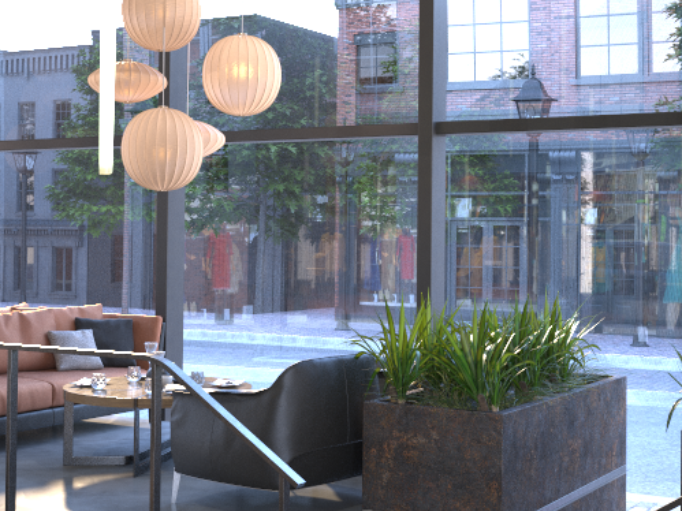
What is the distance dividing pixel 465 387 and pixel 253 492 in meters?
1.39

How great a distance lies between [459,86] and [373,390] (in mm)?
2457

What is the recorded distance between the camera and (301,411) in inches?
220

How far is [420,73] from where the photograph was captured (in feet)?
24.8

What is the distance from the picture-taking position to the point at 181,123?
22.2ft

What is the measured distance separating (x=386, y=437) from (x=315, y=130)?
2.93 m

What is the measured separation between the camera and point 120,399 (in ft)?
21.6

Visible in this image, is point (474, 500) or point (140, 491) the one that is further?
point (140, 491)

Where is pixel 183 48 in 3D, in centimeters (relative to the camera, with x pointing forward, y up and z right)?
(868, 149, -113)

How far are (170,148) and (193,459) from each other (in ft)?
6.04

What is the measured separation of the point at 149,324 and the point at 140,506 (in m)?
2.73

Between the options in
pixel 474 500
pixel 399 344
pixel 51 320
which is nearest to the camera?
pixel 474 500

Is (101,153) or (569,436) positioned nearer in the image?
(101,153)

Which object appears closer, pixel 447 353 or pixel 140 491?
pixel 447 353

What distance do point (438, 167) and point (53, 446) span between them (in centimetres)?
294

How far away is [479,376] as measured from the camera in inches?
215

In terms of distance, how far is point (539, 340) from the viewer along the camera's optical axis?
19.6 feet

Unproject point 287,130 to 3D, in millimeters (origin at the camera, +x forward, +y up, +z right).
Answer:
(8105, 840, -358)

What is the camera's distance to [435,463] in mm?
5503

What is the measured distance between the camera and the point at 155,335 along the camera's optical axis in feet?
27.8

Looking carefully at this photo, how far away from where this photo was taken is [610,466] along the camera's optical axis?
6.67 metres

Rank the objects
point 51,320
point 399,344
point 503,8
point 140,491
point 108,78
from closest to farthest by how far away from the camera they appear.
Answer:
point 108,78 → point 399,344 → point 140,491 → point 503,8 → point 51,320

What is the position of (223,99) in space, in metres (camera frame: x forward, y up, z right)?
(6.97, 0.90, -0.68)
